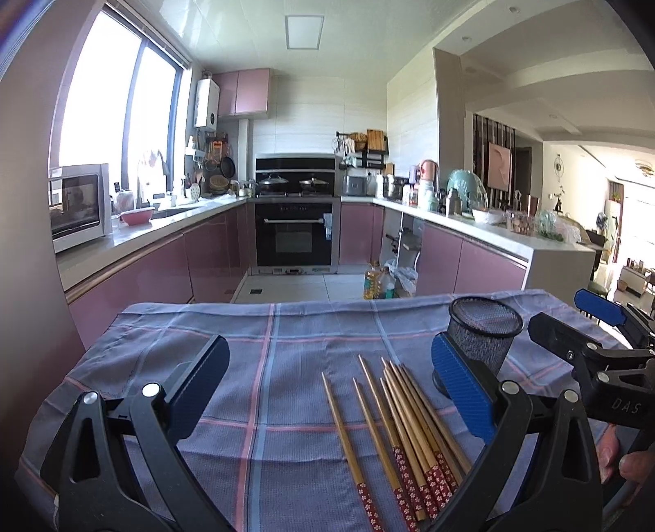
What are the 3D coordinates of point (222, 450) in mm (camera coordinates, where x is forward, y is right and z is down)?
(156, -92, 158)

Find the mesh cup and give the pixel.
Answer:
(483, 332)

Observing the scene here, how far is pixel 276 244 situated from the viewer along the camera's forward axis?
2.41 m

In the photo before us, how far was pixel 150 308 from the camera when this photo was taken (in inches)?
14.10

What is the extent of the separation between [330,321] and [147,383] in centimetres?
27.1

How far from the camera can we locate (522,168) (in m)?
3.18

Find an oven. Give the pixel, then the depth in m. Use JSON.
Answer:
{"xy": [295, 237], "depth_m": 2.415}

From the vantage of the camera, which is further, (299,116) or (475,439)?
(299,116)

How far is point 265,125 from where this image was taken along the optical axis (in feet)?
8.22

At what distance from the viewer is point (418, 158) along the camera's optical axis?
79.15 inches

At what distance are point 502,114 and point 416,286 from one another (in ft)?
11.02

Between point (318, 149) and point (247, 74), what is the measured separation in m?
1.24

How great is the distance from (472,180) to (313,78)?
7.121ft

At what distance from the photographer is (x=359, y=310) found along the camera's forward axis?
1.308 feet

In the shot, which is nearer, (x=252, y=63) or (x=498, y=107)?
(x=252, y=63)

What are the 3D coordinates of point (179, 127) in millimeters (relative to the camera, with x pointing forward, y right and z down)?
(1733, -1357, -1244)

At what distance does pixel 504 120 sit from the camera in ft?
8.94

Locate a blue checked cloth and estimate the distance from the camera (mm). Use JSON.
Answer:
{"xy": [262, 368], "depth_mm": 267}

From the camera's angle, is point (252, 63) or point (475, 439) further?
point (252, 63)

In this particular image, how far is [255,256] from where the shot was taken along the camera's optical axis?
241.2 cm
